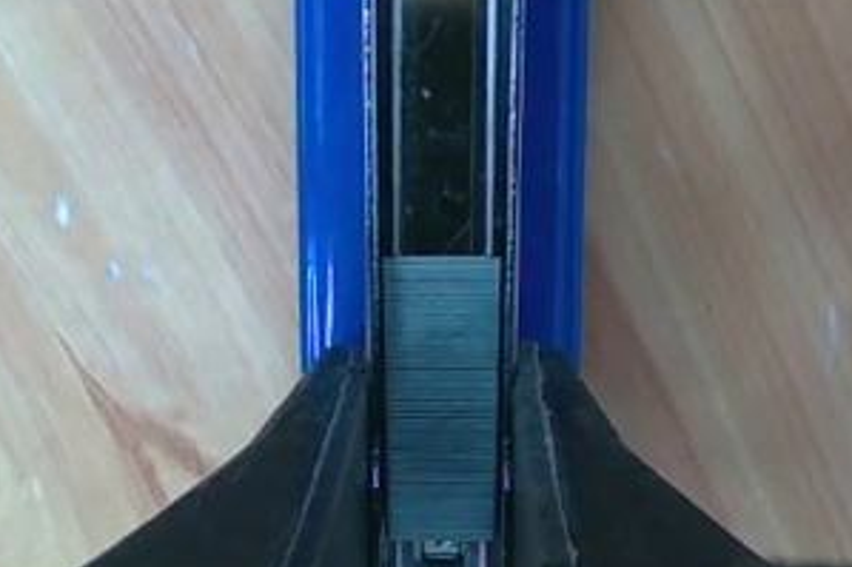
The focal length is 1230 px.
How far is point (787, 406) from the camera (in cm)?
16.8
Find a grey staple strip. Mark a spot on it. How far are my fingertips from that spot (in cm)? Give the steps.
Where the fingertips would meet: at (386, 378), depth ≈ 14.9 cm
Grey staple strip: at (434, 286), depth ≈ 13.3 cm
Forward = object depth − fingertip depth = 13.3 − 14.9 = -1.6 cm
Right of the fingertips ≈ 0.6 cm
Down from the fingertips ≈ -1.2 cm
Straight-line distance = √(forward² + right² + down²) = √((-1.6)² + 0.6² + (-1.2)²) = 2.1 cm
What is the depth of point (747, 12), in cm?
14.9
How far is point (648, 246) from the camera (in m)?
0.161
